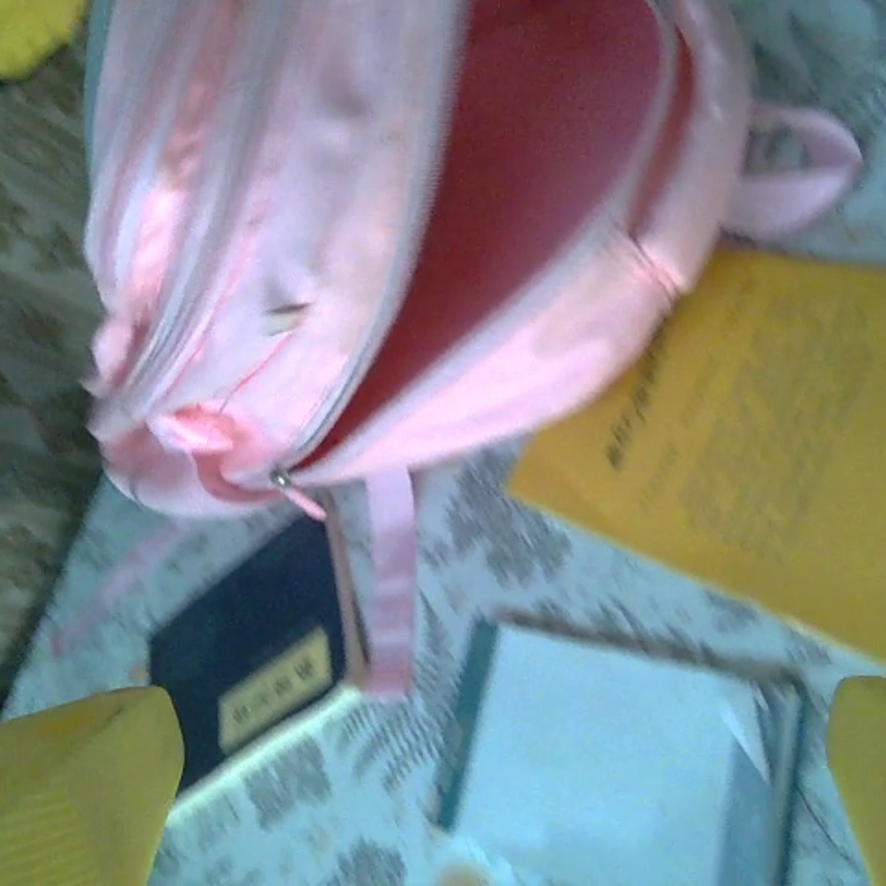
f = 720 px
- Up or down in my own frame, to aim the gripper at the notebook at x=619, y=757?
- down
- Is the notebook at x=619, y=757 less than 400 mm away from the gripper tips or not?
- yes
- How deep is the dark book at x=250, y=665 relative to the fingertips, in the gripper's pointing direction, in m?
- 0.262 m
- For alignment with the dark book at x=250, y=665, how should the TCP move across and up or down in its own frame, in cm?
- 14.4 cm left, then 22.8 cm down
